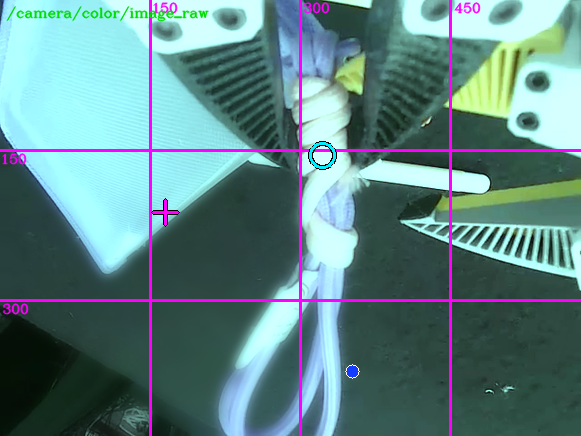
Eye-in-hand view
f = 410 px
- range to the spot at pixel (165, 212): 0.284 m.
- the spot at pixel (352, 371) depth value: 0.359 m.
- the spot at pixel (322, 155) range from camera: 0.120 m.
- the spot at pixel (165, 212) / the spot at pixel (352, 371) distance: 0.209 m.
